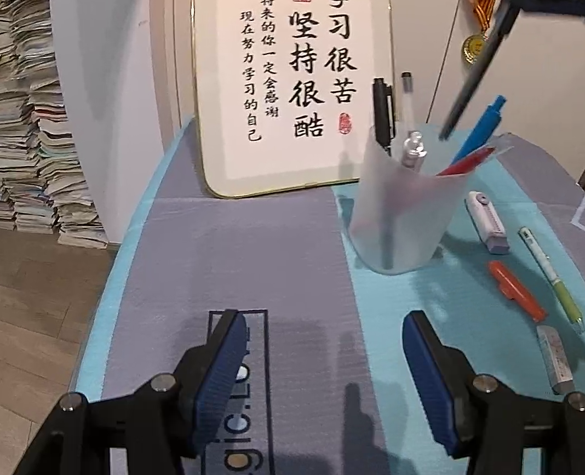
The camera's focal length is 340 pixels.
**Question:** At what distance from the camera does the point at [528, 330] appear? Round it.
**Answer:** 21 centimetres

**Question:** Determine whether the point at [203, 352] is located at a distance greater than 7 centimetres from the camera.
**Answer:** yes

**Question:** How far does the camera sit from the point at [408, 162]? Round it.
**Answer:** 18 centimetres

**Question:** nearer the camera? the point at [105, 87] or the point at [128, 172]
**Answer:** the point at [105, 87]

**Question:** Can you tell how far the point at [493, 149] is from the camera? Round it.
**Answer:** 17 centimetres

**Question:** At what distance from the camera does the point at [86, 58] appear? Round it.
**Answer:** 49 centimetres

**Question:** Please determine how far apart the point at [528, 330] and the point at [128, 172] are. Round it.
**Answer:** 76 centimetres

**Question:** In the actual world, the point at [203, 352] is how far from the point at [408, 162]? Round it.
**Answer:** 15 centimetres

